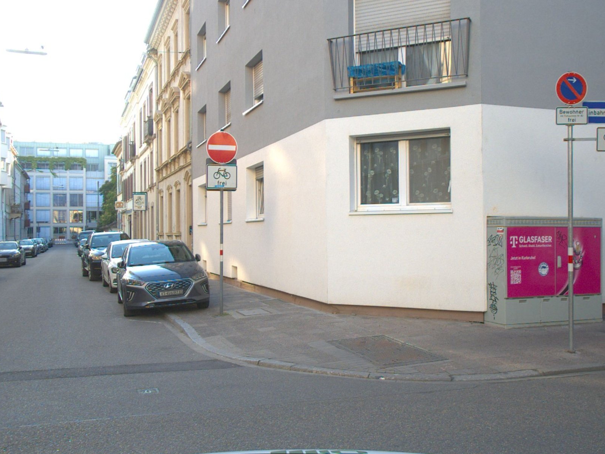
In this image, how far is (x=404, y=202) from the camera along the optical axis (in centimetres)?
1080

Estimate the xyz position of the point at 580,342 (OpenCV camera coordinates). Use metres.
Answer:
(3.89, 1.55, 8.68)

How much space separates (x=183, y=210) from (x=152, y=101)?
1186cm

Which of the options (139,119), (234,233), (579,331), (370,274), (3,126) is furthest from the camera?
(3,126)

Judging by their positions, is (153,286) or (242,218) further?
(242,218)

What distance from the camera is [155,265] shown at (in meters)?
12.8

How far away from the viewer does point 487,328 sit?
9428 mm

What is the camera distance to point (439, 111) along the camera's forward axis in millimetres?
10219

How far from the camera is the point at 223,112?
62.7 feet

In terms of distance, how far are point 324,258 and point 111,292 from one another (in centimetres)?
942

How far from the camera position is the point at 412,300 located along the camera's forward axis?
1044 cm

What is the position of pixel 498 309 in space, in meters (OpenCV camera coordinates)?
(3.11, 1.24, 9.75)

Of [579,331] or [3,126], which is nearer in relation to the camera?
[579,331]

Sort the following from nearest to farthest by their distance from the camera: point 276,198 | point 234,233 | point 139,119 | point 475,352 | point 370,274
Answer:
1. point 475,352
2. point 370,274
3. point 276,198
4. point 234,233
5. point 139,119

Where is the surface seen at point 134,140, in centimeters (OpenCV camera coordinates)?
(-1251, -608, 4496)

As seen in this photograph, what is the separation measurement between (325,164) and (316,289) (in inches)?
91.2

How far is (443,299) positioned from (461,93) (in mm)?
3243

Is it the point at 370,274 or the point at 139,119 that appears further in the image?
the point at 139,119

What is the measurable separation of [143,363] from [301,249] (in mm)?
5143

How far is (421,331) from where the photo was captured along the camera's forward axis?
944cm

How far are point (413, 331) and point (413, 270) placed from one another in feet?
4.18

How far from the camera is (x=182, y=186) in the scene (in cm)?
2648

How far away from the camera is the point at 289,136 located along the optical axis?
42.8 feet
